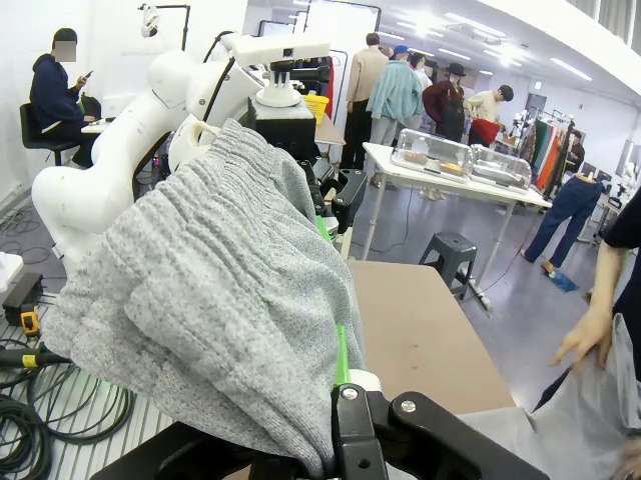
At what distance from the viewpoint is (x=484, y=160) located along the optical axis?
1969 mm

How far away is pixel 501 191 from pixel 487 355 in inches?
58.88

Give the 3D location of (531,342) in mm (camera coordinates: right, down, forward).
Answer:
(1404, 629, 2099)

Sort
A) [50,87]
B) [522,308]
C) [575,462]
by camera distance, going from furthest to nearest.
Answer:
[522,308] → [50,87] → [575,462]

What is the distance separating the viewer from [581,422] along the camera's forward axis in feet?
1.485

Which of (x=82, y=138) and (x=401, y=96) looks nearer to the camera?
(x=82, y=138)

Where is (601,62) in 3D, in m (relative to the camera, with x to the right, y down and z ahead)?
(3.563, -2.370, 3.176)

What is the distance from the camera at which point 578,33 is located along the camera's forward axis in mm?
3034

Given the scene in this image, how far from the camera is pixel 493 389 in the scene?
0.610 metres

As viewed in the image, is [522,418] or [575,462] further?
[522,418]

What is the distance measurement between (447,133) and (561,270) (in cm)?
185.3

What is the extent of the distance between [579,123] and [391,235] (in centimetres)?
476.1

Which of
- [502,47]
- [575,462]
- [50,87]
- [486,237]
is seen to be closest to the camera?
[575,462]

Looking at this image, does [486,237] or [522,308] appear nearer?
[522,308]

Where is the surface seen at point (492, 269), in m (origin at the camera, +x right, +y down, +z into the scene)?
(1.464, 0.180, 2.884)

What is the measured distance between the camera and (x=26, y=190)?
8.099ft

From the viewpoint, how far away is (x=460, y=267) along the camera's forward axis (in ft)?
7.961

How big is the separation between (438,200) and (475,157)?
215.2 cm

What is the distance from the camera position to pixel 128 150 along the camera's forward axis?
61.2 cm

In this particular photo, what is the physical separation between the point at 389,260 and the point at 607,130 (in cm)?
513.5

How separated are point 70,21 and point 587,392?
3971 millimetres

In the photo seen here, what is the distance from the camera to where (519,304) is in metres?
2.480

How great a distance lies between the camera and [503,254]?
316.8cm
